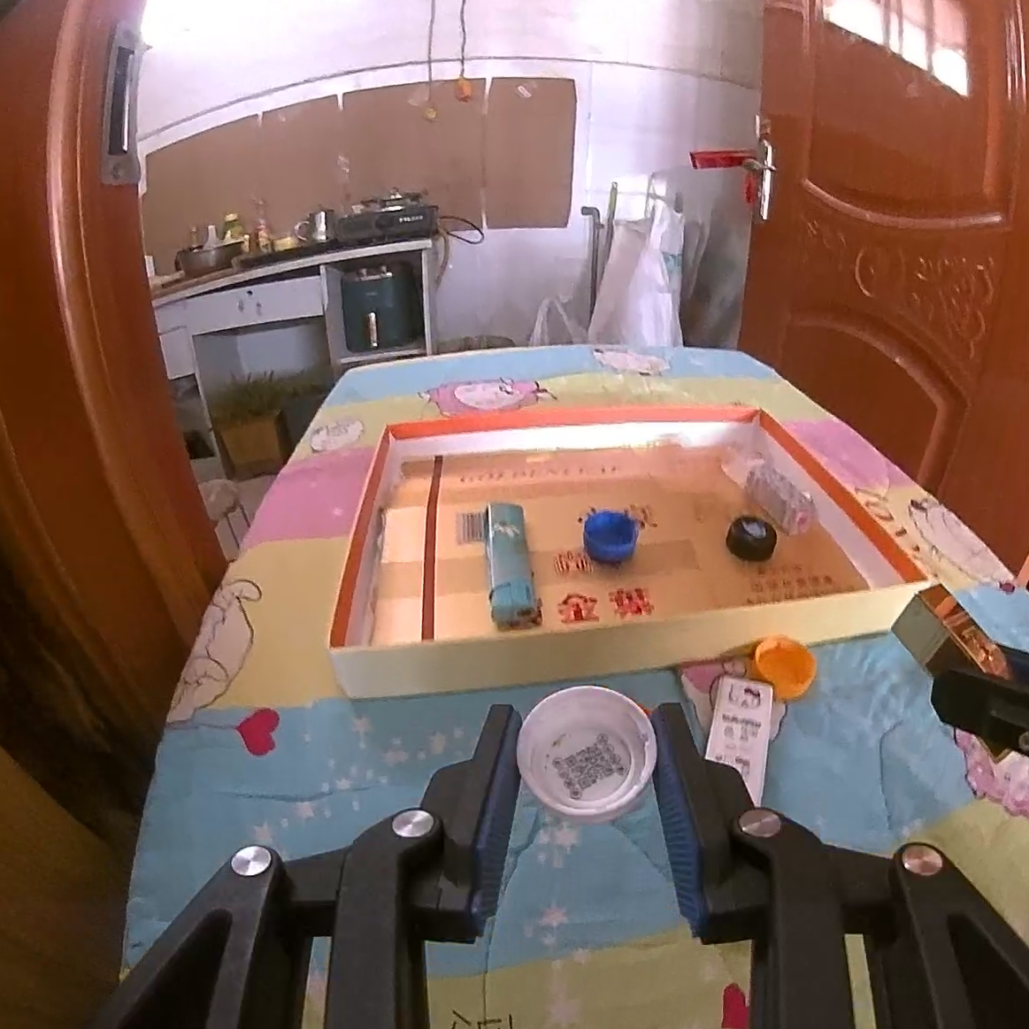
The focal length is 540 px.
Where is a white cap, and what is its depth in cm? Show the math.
Pixel: (586, 749)
Opposite edges: (524, 721), (647, 782)
Span in pixels = √((647 − 524)² + (782 − 721)²) = 137 px
Physical span ≈ 3.0 cm
Distance from the camera = focal length × physical span ÷ span in pixels = 540 × 3.0 ÷ 137 = 11.8 cm
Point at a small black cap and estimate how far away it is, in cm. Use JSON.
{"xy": [748, 538], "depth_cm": 30.3}
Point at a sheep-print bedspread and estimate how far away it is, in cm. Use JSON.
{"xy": [586, 997], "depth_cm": 13.5}
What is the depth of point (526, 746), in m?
0.112
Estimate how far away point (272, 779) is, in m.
0.184
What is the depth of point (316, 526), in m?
0.321
